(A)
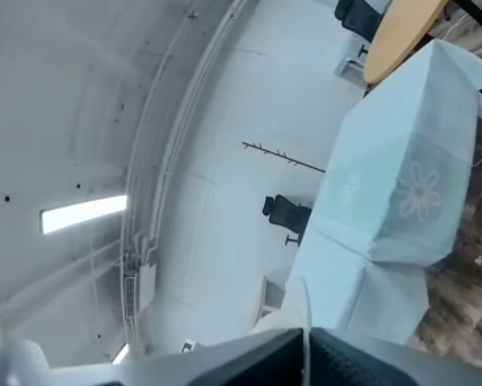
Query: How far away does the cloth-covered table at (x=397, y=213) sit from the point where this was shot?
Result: 0.38 m.
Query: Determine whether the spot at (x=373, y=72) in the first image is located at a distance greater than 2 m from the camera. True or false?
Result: False.
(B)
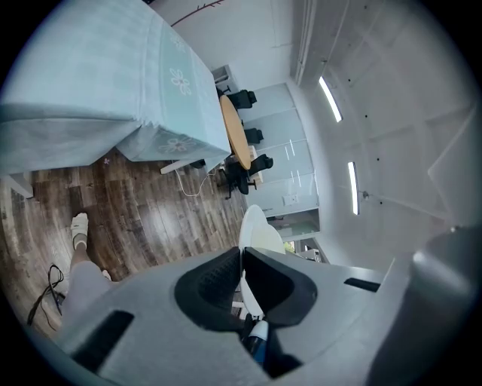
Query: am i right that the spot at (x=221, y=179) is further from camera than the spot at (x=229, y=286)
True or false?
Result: True.
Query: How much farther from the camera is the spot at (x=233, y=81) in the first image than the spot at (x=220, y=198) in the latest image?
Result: 1.42 m.
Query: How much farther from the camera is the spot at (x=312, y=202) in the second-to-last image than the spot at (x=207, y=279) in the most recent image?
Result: 3.29 m.
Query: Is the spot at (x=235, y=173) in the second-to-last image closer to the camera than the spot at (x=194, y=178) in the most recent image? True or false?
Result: False.
